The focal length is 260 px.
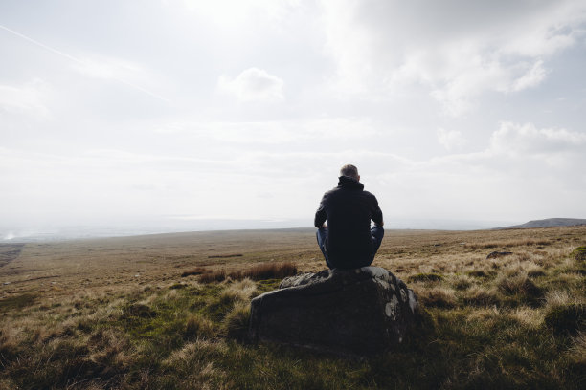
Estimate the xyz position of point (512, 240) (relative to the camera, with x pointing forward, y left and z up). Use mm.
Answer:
(23031, -19562, -4049)

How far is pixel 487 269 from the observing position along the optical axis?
9.55 m

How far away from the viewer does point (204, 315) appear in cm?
713

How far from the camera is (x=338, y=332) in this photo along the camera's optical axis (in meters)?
4.86

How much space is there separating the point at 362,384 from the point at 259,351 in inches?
80.7

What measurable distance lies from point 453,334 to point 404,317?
85 cm

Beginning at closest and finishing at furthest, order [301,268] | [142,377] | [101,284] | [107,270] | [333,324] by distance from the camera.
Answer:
[142,377] → [333,324] → [301,268] → [101,284] → [107,270]

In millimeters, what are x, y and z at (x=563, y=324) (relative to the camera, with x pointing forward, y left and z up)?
(4301, -4497, -2157)

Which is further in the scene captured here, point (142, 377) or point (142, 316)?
point (142, 316)

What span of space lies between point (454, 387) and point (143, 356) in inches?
201

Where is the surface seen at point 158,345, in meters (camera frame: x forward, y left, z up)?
(5.31, 2.76, -3.09)

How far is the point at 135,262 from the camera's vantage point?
169 feet

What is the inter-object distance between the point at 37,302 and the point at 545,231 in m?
47.9

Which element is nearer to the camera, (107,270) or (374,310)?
(374,310)

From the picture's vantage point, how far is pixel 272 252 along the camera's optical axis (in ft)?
166

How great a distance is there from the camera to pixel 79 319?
7387 millimetres

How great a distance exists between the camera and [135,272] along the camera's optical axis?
3250cm

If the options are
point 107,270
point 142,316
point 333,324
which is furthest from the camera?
point 107,270

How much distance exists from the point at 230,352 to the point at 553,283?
783 centimetres

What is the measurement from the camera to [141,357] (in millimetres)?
4738

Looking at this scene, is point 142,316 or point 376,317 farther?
point 142,316

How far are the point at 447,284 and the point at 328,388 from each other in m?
6.00

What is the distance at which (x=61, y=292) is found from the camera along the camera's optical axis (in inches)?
752
